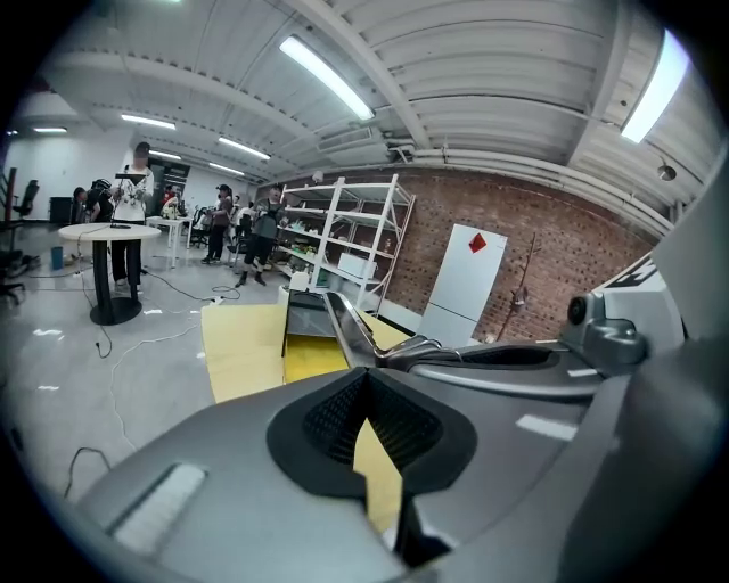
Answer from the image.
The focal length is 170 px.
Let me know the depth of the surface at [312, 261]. 9.44 m
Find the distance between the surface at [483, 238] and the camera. 4.79 m
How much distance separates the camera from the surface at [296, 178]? 13.04 m
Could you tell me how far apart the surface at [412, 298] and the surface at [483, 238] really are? 4.28 m
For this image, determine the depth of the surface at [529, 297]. 5.33 m
